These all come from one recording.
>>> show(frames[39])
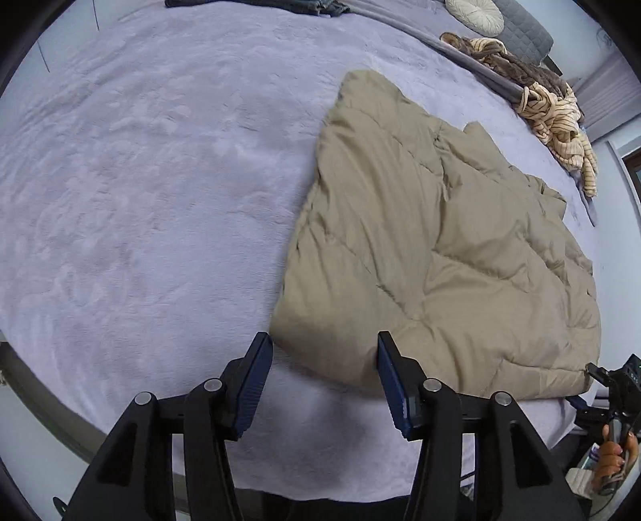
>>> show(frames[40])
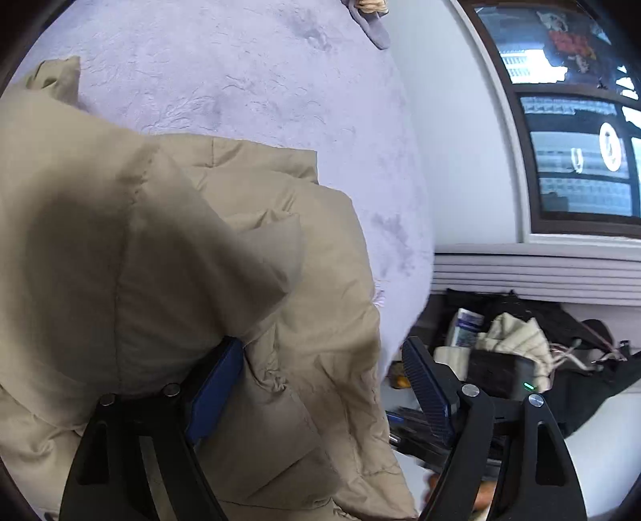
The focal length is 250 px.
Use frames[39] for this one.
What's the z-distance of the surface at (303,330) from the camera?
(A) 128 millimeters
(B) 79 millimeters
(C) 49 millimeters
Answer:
A
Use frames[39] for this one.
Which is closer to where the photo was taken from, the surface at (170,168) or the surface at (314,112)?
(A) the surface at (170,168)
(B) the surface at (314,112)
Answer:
A
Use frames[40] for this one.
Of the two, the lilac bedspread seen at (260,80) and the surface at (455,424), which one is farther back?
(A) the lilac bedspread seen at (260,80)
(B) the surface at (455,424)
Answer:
A
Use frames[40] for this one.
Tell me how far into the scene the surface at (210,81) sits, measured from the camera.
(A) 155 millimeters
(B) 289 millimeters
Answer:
A
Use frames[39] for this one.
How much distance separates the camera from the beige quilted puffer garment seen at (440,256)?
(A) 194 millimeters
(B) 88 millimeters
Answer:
A
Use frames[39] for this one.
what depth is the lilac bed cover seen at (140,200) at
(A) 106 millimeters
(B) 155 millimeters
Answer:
B
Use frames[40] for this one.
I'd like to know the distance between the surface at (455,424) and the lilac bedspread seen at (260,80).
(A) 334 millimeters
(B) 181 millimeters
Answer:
A
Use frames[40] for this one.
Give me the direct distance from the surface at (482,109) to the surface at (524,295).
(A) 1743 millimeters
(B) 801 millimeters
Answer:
B
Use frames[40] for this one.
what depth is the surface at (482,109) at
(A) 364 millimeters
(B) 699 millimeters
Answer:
B
